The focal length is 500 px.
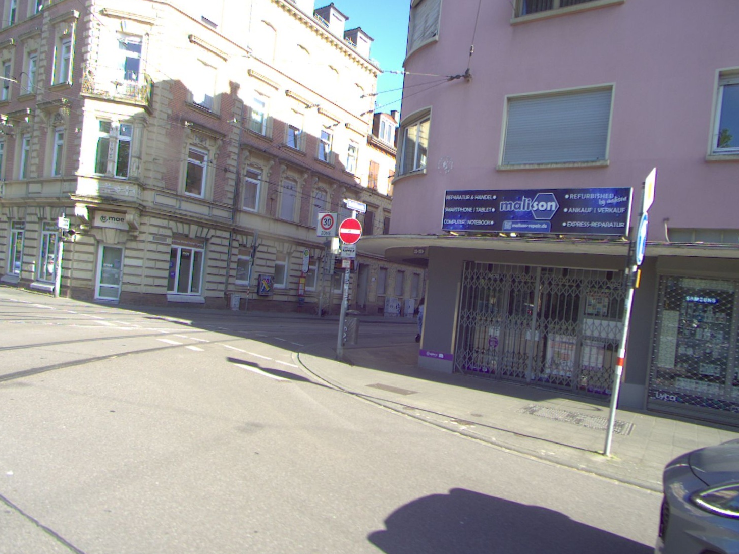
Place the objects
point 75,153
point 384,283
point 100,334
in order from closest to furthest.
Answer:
point 100,334 → point 75,153 → point 384,283

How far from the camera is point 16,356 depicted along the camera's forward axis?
7.47 m

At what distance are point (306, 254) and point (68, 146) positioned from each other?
1222cm

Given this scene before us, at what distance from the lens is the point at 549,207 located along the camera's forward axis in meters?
9.14

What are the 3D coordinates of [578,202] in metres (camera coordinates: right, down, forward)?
(3.74, -1.28, 8.88)

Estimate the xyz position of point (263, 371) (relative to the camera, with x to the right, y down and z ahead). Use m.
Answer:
(-1.91, 1.64, 9.03)

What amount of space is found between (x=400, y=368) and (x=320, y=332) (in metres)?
7.31

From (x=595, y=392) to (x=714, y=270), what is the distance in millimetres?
3089

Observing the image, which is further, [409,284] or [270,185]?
[409,284]

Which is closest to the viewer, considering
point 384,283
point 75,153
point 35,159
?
point 75,153

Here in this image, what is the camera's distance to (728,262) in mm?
8378

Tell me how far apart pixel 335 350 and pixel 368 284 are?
67.8 ft

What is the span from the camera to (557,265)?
1024 centimetres

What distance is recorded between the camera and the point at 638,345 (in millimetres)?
9282

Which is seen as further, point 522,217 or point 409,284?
point 409,284

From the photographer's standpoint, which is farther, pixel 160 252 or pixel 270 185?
pixel 270 185

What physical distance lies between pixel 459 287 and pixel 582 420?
14.1ft

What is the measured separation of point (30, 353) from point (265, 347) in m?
5.32

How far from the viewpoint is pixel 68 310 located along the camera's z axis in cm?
1619

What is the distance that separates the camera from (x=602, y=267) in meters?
9.75

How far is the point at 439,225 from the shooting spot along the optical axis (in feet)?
38.8

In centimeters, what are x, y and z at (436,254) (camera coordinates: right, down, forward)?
(159, -51, 1179)

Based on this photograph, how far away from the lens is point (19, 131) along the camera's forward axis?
24173 millimetres
